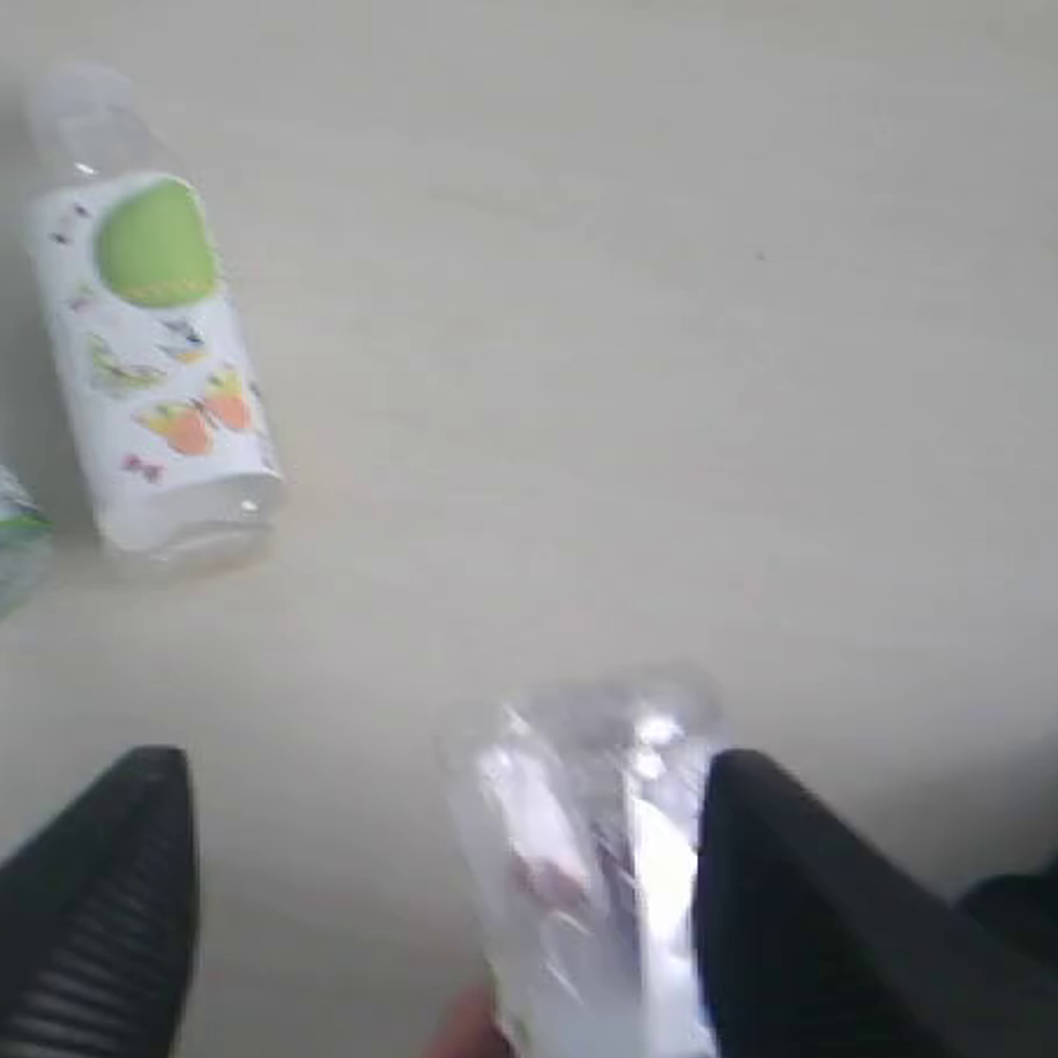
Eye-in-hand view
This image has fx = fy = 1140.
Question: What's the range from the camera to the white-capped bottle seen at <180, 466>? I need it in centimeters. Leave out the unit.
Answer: 36.7

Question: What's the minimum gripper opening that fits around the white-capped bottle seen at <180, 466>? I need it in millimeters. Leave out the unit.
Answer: 59

